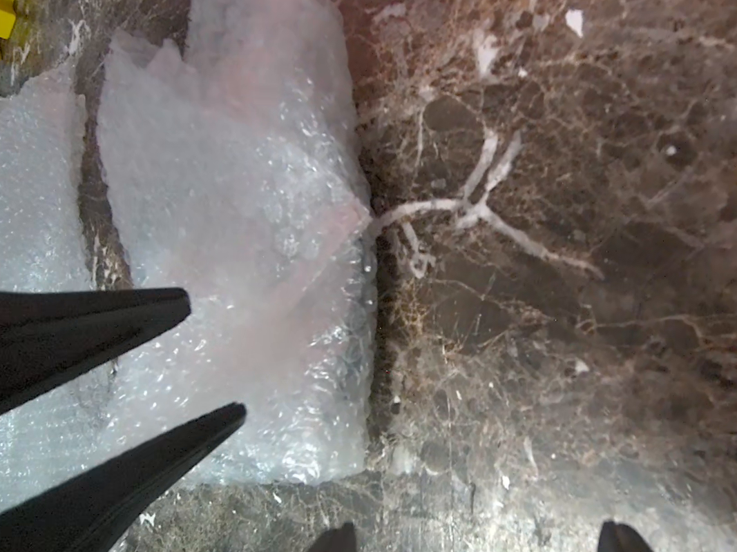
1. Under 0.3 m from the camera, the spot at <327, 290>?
Yes
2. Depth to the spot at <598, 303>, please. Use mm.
Close to 124 mm.
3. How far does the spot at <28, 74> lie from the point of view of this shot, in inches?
Approximately 16.6 in.
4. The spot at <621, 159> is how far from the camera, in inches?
Estimated at 4.7 in.
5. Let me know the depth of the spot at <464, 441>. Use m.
It's roughly 0.154 m from the lens.
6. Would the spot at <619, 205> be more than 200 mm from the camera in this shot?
No
